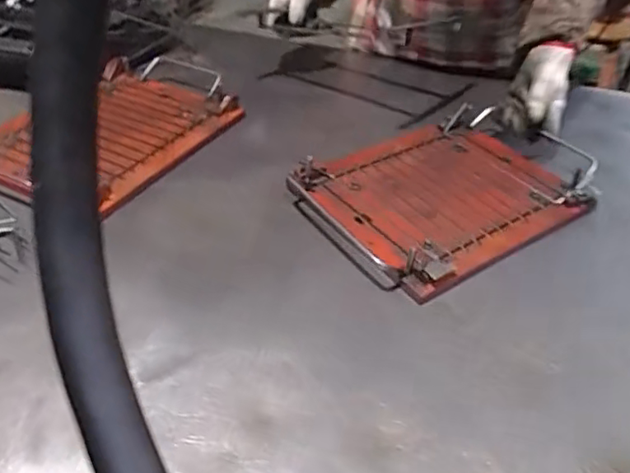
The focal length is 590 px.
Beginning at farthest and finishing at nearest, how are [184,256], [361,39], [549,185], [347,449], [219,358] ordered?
1. [361,39]
2. [549,185]
3. [184,256]
4. [219,358]
5. [347,449]

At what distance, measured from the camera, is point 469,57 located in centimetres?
95.1

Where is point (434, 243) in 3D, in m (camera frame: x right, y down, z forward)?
(0.130, 0.008, 0.637)

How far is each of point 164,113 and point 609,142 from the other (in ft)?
2.085

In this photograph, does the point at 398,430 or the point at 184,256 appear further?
the point at 184,256

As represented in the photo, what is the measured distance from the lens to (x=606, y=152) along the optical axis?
826 millimetres

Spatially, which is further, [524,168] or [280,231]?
[524,168]

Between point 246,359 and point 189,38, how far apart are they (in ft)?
2.234

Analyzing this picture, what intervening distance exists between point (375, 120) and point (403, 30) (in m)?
0.186

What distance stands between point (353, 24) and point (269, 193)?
557 mm

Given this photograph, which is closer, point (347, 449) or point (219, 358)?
point (347, 449)

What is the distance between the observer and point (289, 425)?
0.481 m

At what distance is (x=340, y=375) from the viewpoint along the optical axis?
1.688 feet

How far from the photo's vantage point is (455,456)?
0.459 meters

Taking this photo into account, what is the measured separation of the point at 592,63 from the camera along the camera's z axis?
1.821 m

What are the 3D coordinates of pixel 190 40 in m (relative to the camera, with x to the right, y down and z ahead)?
(-0.215, -0.338, 1.014)

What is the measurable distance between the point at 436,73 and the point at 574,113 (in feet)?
0.812

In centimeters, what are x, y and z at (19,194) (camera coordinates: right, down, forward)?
(-34.2, -4.9, 67.8)

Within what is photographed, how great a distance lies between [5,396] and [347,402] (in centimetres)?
28.2

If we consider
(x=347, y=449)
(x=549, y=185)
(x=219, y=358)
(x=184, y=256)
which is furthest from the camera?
(x=549, y=185)

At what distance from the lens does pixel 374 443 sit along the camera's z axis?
467 millimetres

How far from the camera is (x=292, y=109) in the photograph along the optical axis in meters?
0.922

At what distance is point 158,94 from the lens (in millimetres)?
864
